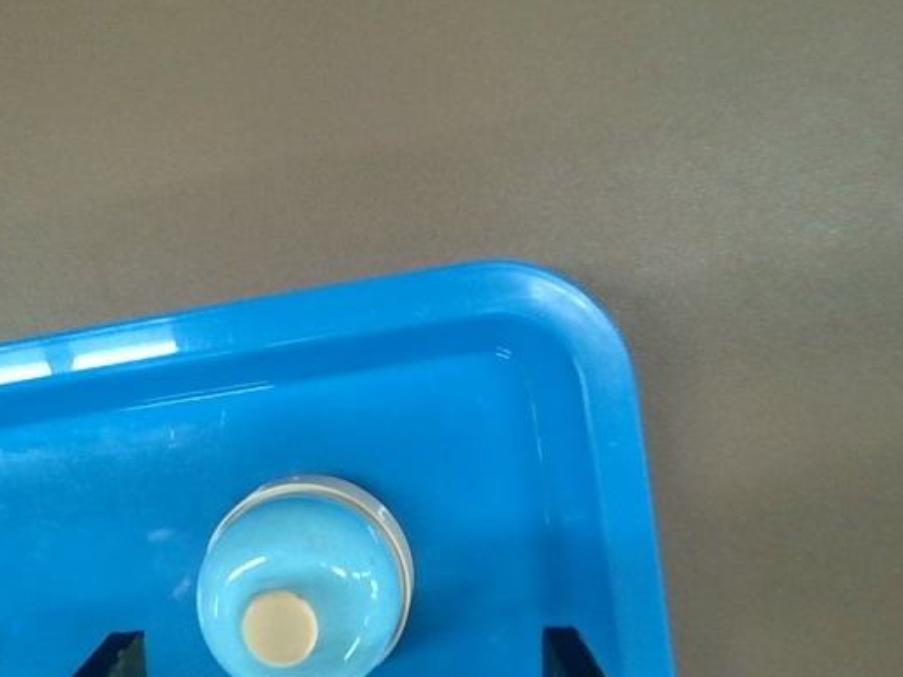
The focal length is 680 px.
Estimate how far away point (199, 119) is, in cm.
21.1
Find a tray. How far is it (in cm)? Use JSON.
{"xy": [30, 493], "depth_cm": 22.1}
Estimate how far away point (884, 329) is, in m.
0.195
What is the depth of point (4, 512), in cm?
22.2
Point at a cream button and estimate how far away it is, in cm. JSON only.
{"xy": [277, 623], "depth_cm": 17.2}
